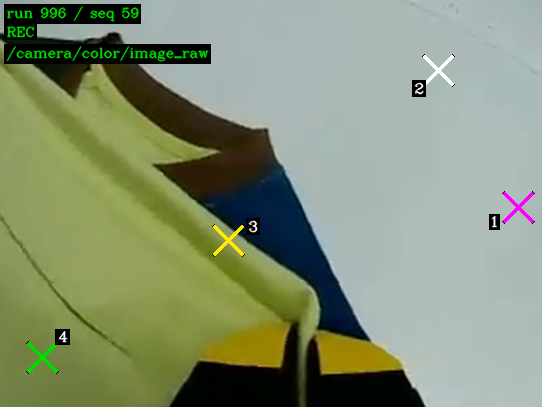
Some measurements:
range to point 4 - 107 mm.
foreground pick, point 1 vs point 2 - Point 1.
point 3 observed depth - 128 mm.
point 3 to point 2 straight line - 189 mm.
